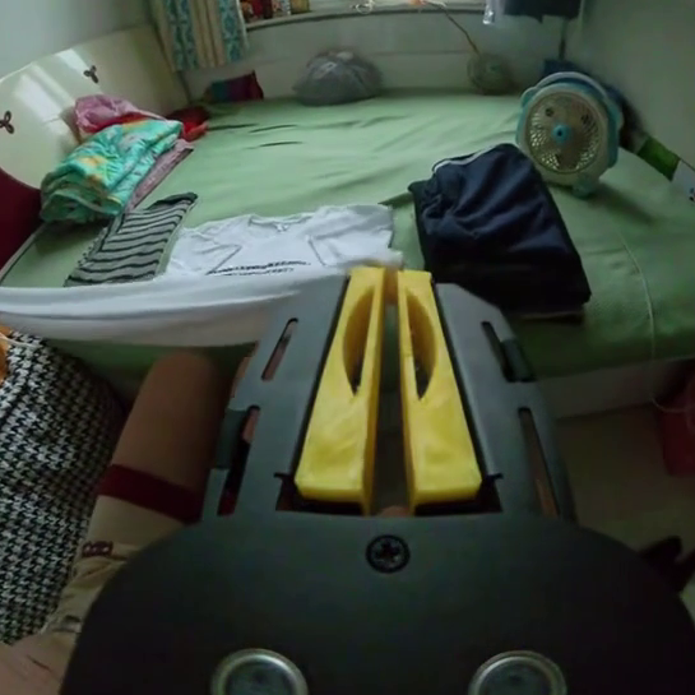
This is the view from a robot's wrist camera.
[request] What distance is the spot at pixel column 154, row 191 from the camera at?
1) 43.7 inches
2) 89.5 inches
[reply] 1)
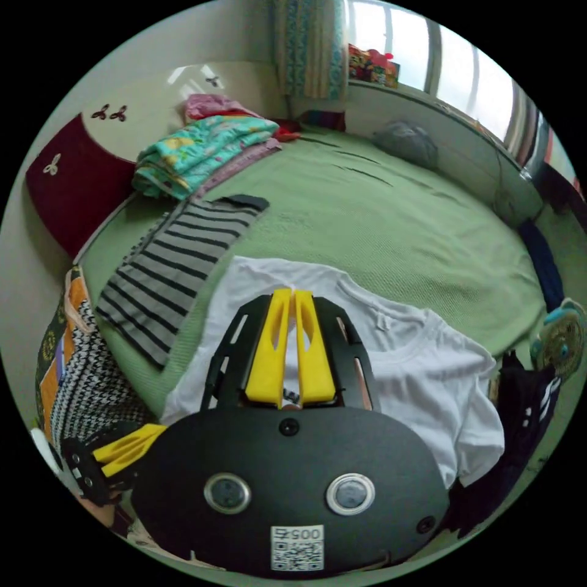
[request] What distance is the spot at pixel column 181, row 394 from the camera at?
1) 14.2 inches
2) 8.2 inches
[reply] 2)
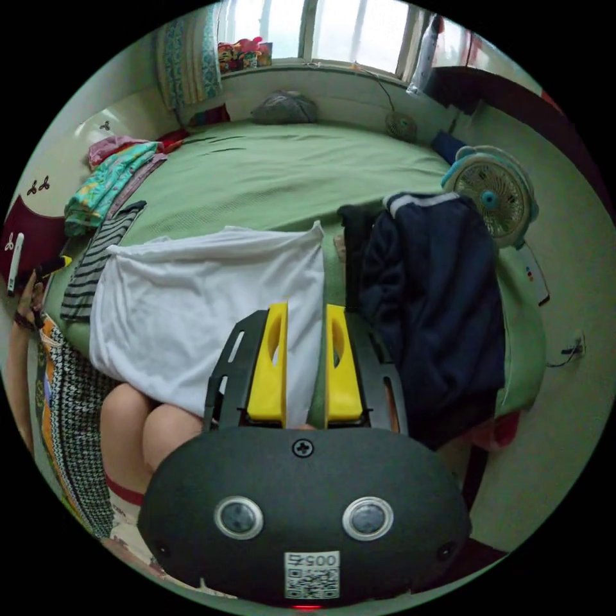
[request] What distance is the spot at pixel column 309, row 210 from the camera at?
1) 15.1 inches
2) 29.4 inches
[reply] 1)
